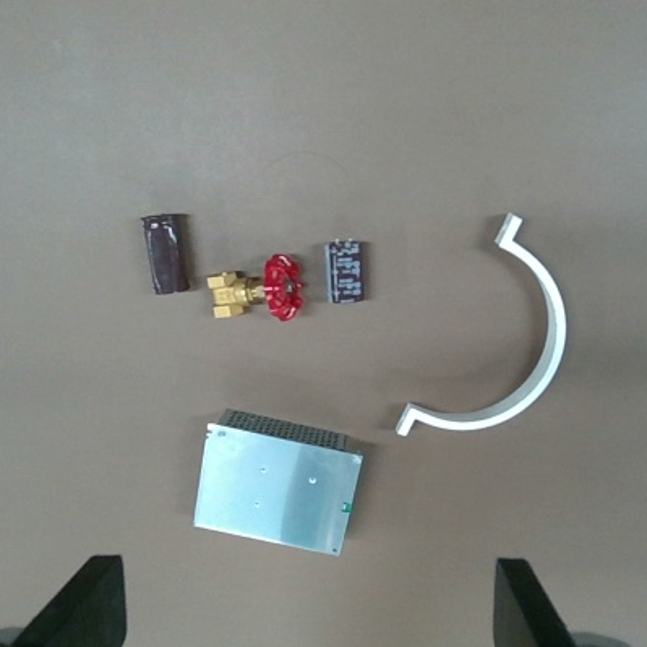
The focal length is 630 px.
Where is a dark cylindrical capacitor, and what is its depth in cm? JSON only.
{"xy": [166, 231], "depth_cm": 48.9}
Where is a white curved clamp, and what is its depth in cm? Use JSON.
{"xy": [547, 365], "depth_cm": 50.5}
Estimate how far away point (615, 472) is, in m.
0.551
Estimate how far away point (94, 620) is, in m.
0.134
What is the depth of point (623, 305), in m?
0.512
